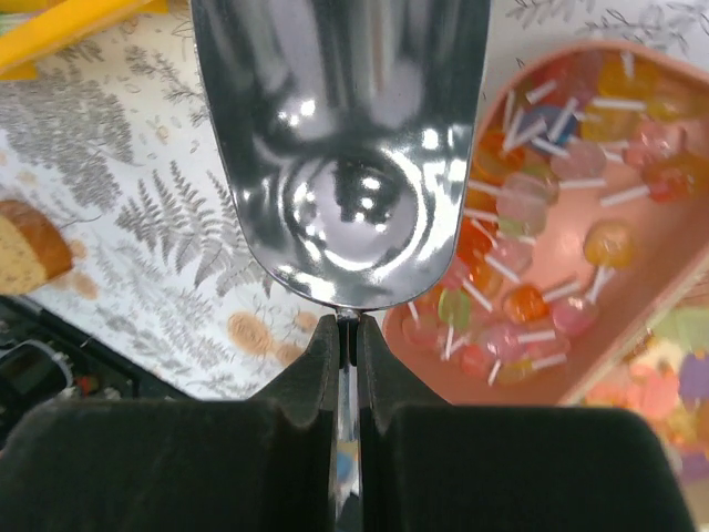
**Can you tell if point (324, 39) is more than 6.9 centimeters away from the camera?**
yes

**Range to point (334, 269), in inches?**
approx. 4.8 inches

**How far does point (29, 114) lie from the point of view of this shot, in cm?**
approx. 32.2 centimeters

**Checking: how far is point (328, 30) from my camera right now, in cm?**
approx. 8.7 centimeters

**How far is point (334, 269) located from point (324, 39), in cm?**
approx. 5.8 centimeters

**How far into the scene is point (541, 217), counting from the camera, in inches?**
approx. 8.2 inches

